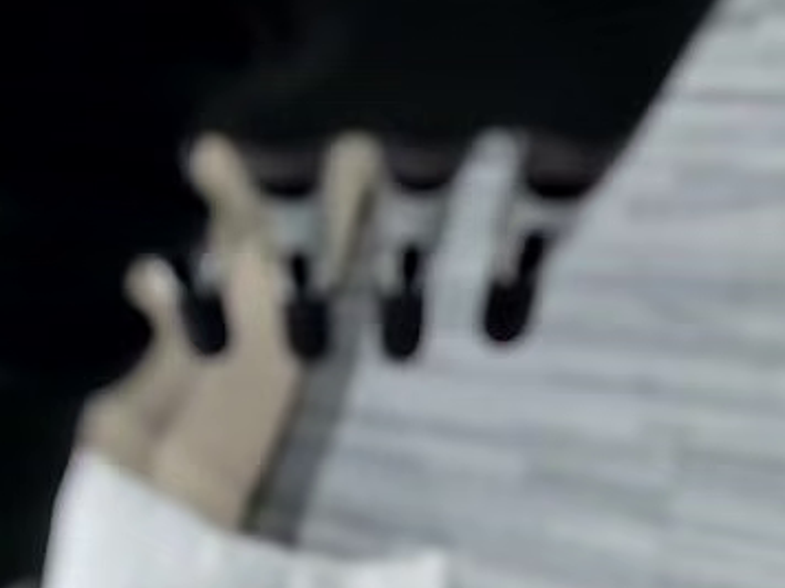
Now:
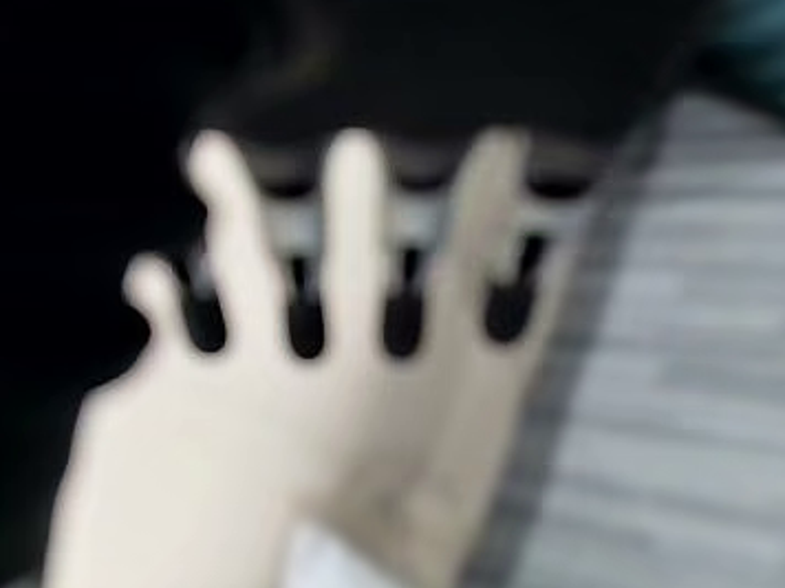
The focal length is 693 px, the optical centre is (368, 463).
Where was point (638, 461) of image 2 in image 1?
[414, 394]
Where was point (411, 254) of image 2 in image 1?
on the gripper
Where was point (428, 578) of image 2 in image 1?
[213, 500]
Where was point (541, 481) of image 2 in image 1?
[334, 417]
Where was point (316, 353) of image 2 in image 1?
on the gripper
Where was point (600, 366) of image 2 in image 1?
hidden
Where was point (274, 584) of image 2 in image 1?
hidden
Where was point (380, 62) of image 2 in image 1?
on the gripper
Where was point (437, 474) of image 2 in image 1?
[211, 397]
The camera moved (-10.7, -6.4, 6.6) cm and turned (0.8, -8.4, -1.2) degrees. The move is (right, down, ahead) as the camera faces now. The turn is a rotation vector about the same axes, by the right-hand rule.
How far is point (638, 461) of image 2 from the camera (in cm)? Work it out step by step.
Same point in image 1: (414, 394)
Lens distortion: small
Corrected for the turn = (414, 394) rotated by (-0.8, 8.4, 1.2) degrees = (519, 405)
Parallax in x = 519 - 638 = -119 px
Pixels from centre = 519 - 368 = 151 px
Depth = (focal length * move right - pixels from centre * move ahead) / parallax = (693 * (-10.7) - 151 * 6.6) / (-119) = (-7415.1 - 996.6) / (-119) = -8411.7 / (-119) = 70.7 cm
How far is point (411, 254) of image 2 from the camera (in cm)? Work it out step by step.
Same point in image 1: it moves with the camera, so can't triangulate
Depth ≈ 13.9 cm
